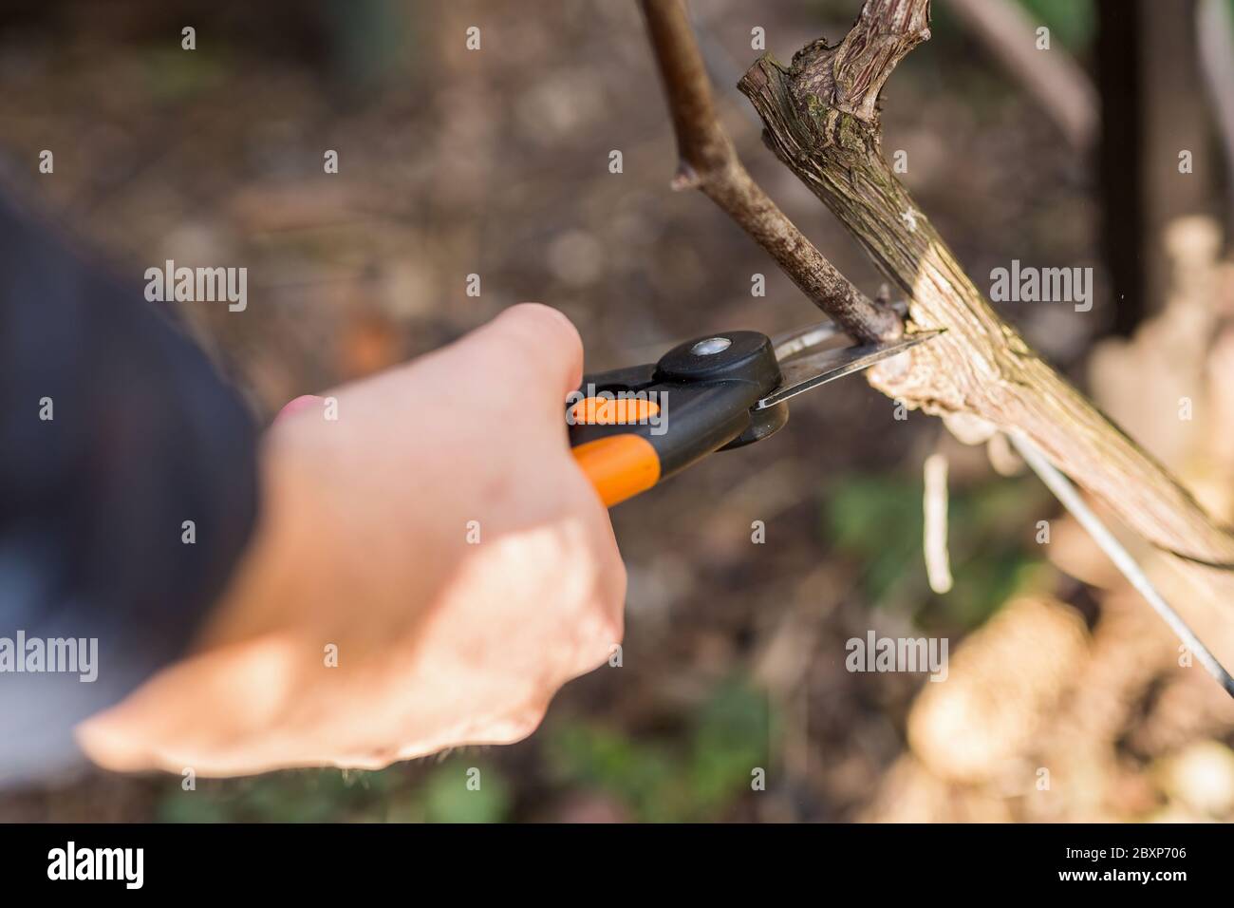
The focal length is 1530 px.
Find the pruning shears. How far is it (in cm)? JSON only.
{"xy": [702, 399], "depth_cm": 33.7}
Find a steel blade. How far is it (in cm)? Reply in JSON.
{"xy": [835, 366], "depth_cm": 34.1}
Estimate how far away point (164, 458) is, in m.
0.258
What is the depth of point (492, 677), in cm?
30.1
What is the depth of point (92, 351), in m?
0.260
